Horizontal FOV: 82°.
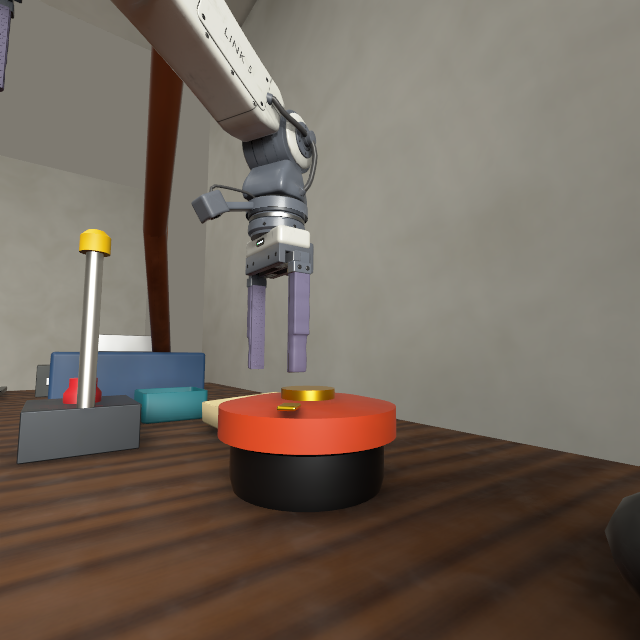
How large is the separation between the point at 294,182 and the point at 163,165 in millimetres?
266

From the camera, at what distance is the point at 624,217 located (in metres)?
0.745

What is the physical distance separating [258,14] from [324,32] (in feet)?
3.078

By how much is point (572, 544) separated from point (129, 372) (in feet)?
2.566

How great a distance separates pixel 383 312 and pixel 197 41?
1050mm

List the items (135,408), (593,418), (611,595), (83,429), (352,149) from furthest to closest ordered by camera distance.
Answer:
(352,149) → (593,418) → (135,408) → (83,429) → (611,595)

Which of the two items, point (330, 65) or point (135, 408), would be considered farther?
point (330, 65)

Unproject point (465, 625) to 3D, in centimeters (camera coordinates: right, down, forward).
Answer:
(7.0, 14.7, 17.9)

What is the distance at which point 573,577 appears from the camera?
0.217 meters

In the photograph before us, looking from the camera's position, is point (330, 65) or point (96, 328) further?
point (330, 65)

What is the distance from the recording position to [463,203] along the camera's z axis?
1045mm

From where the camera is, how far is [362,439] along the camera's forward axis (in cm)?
30.8

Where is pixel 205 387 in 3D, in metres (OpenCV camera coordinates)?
(-0.426, 0.251, 1.377)

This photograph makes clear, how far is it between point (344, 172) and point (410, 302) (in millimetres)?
654

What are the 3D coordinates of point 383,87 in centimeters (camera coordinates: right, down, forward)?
(23.0, -84.1, 133.9)

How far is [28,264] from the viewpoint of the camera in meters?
4.254

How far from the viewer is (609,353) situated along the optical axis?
752 mm

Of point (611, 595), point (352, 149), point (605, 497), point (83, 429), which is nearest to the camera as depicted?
point (611, 595)

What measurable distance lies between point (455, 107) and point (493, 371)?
769 mm

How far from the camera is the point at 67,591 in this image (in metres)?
0.202

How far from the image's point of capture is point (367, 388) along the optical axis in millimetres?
1317

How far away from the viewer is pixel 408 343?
1.178m

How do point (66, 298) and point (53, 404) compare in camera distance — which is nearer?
point (53, 404)
